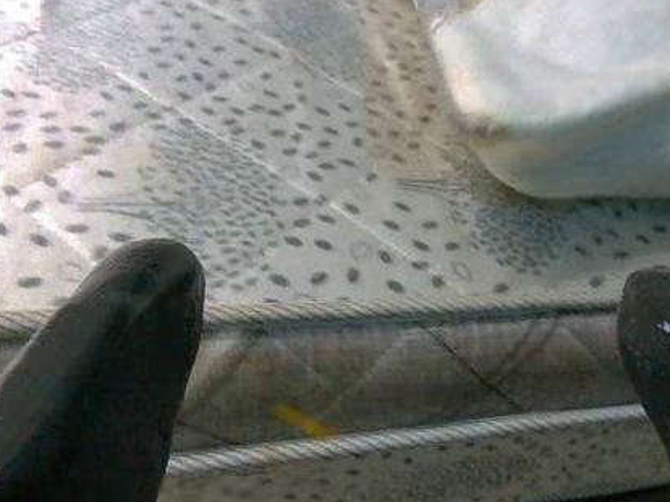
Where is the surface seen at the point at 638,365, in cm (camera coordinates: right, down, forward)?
(4.3, 1.6, 9.2)

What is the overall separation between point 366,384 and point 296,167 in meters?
0.12

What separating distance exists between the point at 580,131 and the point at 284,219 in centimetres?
13.9

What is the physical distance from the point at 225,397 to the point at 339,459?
7.9 cm

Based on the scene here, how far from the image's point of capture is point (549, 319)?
1.002ft

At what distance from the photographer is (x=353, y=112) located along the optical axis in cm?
38.6

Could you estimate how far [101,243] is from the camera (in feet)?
0.94

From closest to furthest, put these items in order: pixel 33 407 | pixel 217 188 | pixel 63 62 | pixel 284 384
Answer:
pixel 33 407 → pixel 284 384 → pixel 217 188 → pixel 63 62

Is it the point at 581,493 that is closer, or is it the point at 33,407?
the point at 33,407

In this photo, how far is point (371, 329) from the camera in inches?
11.26

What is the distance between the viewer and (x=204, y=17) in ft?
1.41

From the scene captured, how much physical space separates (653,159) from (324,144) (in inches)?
6.49

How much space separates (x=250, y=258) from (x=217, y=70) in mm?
147

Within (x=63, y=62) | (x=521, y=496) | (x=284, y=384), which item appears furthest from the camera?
(x=521, y=496)

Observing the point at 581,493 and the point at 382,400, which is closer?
the point at 382,400

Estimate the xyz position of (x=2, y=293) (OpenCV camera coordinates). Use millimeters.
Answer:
(-128, 17, 264)

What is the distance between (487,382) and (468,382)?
0.01m

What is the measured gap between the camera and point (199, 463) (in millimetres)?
296

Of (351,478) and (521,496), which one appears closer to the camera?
(351,478)

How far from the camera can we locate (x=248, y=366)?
0.28 metres

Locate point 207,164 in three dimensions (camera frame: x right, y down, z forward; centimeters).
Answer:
(-6.2, -4.3, 33.2)

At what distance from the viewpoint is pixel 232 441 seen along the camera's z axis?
29.6 cm

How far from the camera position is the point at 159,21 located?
1.369 ft
